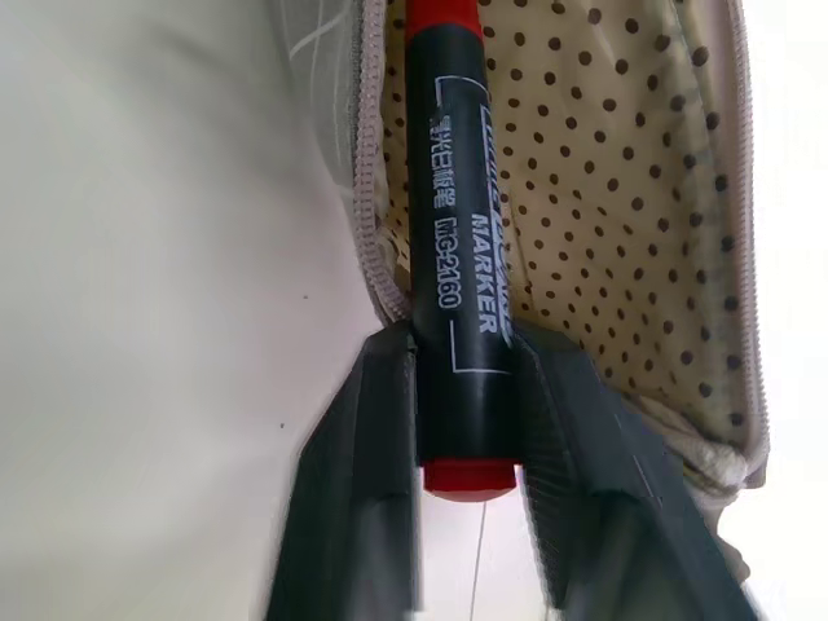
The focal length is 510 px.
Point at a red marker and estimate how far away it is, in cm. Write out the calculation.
Position in the image: (456, 246)
Edge pixels: (410, 252), (502, 248)
Apparent size = √((502 − 410)² + (252 − 248)²) = 92 px
Actual size ≈ 1.7 cm
Distance = focal length × actual size ÷ apparent size = 510 × 1.7 ÷ 92 = 9.4 cm
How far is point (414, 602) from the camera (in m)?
0.07
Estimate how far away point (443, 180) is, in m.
0.09
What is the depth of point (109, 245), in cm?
13.1
